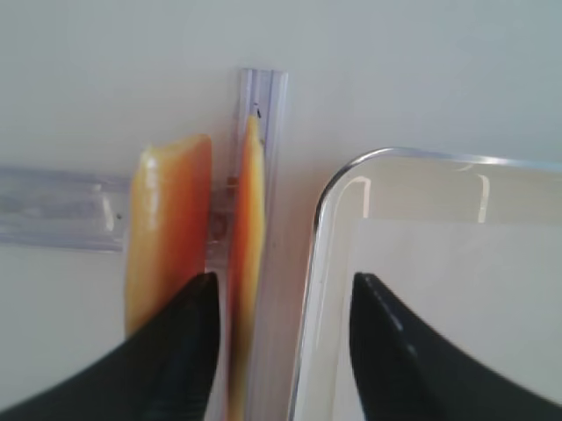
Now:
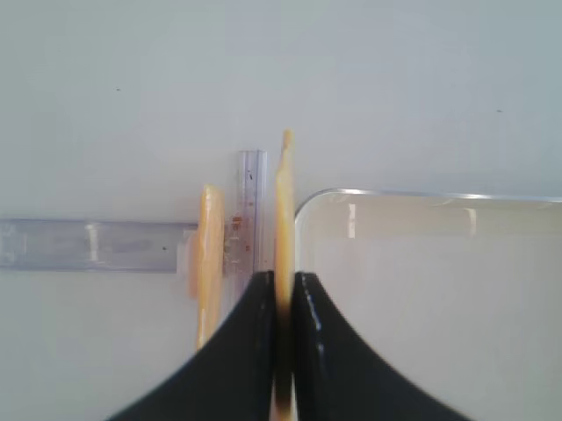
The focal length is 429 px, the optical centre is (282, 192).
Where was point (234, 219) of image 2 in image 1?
[228, 181]
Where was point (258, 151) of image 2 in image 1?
[273, 72]
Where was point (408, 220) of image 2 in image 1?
[505, 200]
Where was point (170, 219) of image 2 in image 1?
[127, 174]
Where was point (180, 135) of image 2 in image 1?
[142, 34]
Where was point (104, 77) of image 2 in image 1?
out of view
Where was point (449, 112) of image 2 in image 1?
out of view
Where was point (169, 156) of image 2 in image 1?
[123, 70]
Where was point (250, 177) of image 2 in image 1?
[258, 114]
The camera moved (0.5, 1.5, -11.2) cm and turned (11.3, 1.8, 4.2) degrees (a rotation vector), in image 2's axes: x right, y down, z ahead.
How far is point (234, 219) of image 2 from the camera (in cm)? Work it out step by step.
In image 1: (228, 181)
Lens distortion: small
With the camera's turn undone = (228, 181) rotated by (-11.3, -1.8, -4.2) degrees = (216, 271)
Disparity in y = 271 - 219 = 52 px
Pixels from centre = 271 - 192 = 79 px
Depth = (focal length * move down - pixels from centre * move ahead) / disparity = (429 * 1.5 - 79 * (-11.2)) / 52 = (643.5 - (-884.8)) / 52 = 1528.3 / 52 = 29.4 cm
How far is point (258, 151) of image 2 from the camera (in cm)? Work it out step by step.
In image 1: (273, 72)
Lens distortion: small
With the camera's turn undone = (273, 72) rotated by (-11.3, -1.8, -4.2) degrees = (255, 161)
Disparity in y = 161 - 151 = 10 px
Pixels from centre = 161 - 192 = -31 px
Depth = (focal length * move down - pixels from centre * move ahead) / disparity = (429 * 1.5 - (-31) * (-11.2)) / 10 = (643.5 - 347.2) / 10 = 296.3 / 10 = 29.6 cm
